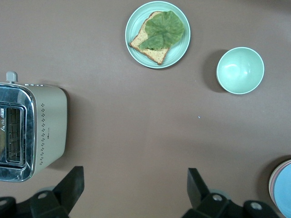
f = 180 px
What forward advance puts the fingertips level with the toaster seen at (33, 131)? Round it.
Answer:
27 centimetres from the fingertips.
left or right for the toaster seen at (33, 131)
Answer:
Left, judging by the image.
